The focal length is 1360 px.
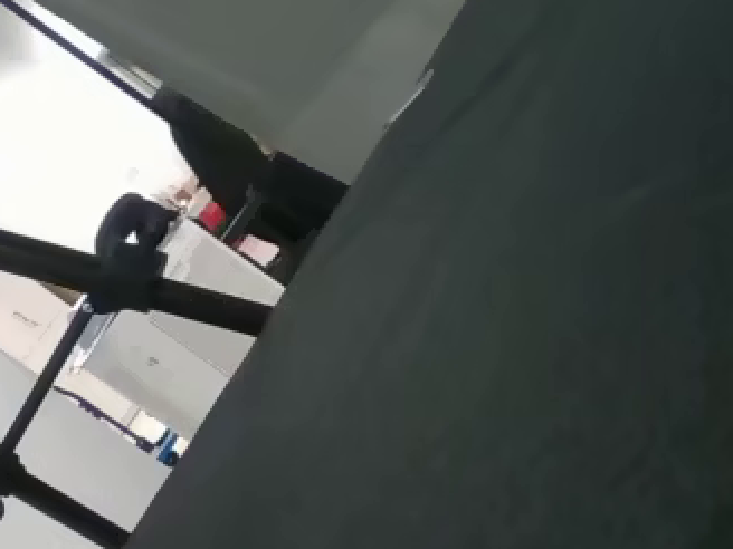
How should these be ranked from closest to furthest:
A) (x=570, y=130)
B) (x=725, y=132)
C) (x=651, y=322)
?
(x=651, y=322) → (x=725, y=132) → (x=570, y=130)

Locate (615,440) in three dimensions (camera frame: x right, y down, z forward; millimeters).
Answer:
(37, 25, 207)

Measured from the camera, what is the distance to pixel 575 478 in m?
0.21

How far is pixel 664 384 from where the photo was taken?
0.670 feet

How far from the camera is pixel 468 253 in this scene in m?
0.38

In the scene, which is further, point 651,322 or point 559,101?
point 559,101

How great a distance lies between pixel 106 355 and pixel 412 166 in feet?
6.54

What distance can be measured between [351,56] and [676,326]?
208.2cm

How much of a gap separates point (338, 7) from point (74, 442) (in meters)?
1.18

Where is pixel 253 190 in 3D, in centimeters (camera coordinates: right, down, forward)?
(-30.4, -22.7, 366.2)

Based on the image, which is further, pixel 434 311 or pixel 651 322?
pixel 434 311

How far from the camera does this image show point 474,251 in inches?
14.83

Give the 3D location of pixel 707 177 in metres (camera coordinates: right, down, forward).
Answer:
(0.060, -0.017, 0.249)

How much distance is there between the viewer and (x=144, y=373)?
2.50 metres

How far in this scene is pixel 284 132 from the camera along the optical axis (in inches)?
98.86

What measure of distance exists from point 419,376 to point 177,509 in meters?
0.24

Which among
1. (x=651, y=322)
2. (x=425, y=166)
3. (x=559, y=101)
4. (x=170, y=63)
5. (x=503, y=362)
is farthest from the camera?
(x=170, y=63)

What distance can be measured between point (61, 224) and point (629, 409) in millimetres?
7099

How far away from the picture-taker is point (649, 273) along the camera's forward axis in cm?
24.2

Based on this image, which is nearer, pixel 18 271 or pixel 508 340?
pixel 508 340

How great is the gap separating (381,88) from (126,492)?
3.563ft

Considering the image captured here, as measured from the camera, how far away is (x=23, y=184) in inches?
279.98

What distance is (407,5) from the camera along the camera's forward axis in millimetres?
2117
